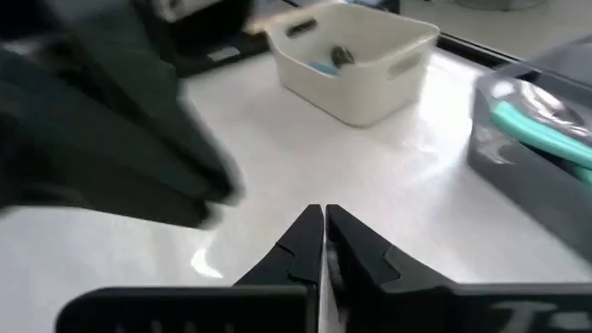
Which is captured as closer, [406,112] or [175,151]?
[175,151]

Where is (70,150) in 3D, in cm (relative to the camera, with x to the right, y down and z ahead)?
(-4.3, -0.3, 6.2)

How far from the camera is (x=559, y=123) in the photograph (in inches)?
11.13

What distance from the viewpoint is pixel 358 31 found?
472mm

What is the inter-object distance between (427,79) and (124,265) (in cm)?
43.2

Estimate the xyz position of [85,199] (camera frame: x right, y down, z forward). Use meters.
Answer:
(-0.050, 0.008, 0.077)

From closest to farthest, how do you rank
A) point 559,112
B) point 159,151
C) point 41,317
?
point 159,151 < point 41,317 < point 559,112

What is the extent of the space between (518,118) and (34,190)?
328 millimetres

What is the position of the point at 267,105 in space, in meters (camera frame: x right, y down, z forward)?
(-0.040, -0.086, 0.458)

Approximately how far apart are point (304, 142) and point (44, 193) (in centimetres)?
30.8

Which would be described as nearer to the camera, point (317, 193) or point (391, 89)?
point (317, 193)

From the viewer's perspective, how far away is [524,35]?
233.9 cm

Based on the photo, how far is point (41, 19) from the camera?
97 mm

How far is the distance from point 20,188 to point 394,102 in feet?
1.188

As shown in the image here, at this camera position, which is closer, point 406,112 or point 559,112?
point 559,112

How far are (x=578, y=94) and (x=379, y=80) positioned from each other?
22.6 centimetres

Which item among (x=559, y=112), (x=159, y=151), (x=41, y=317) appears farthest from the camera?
(x=559, y=112)

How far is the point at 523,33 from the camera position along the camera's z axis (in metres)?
2.354

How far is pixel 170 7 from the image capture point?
0.127m

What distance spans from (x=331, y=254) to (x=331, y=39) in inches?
18.81

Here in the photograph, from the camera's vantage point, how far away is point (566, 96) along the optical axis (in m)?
0.361

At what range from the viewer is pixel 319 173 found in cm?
33.8

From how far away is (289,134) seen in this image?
39.8 cm
